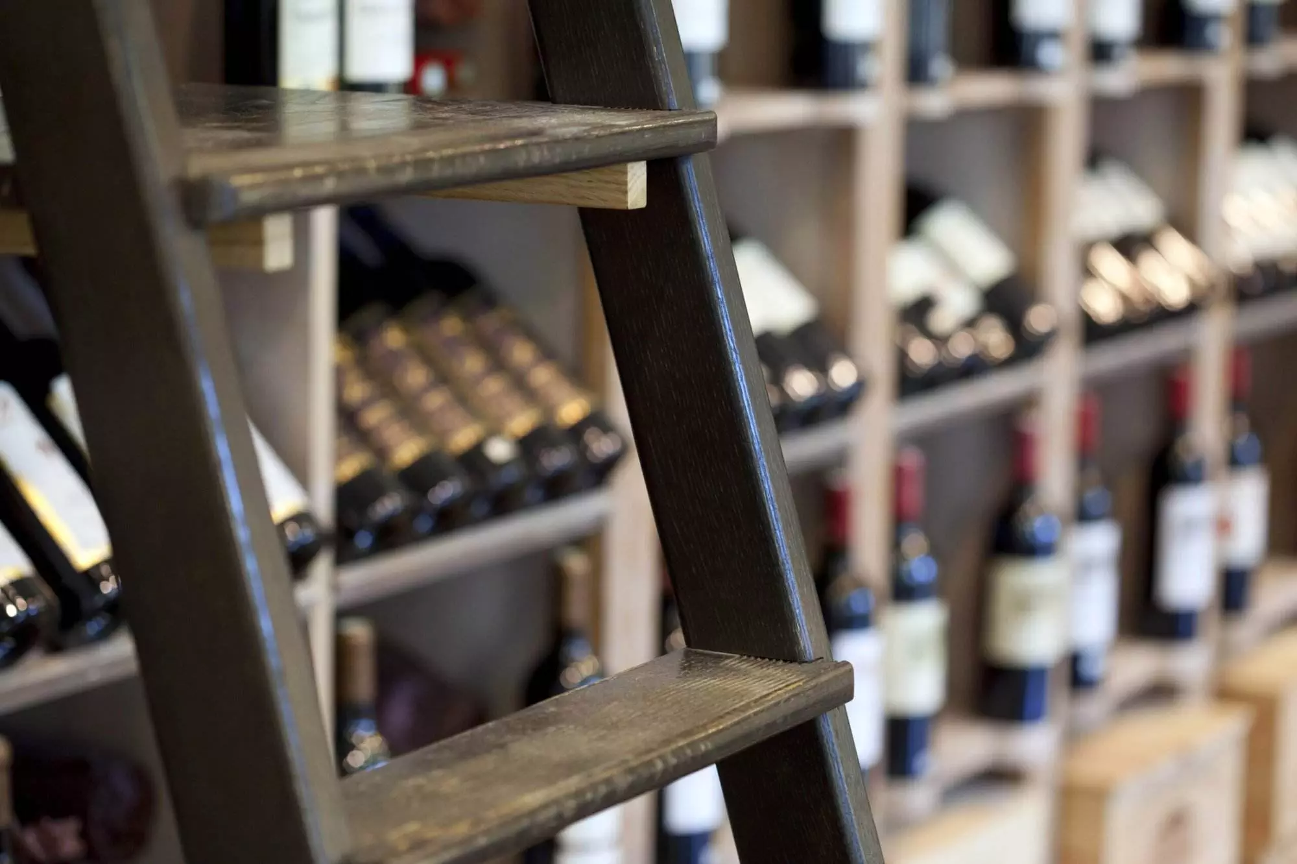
[request] the depth at point column 555, row 266?
a) 4.6 ft
b) 7.3 ft
[reply] b
[request] Estimate the distance between the camera and the wine bottle @ column 913, row 629.
a) 8.3 ft
b) 4.4 ft
[reply] a
[request] How far does the label on bottle @ column 865, row 689 lie from the point of view of this shot?
a) 3.7 ft
b) 7.9 ft
[reply] b
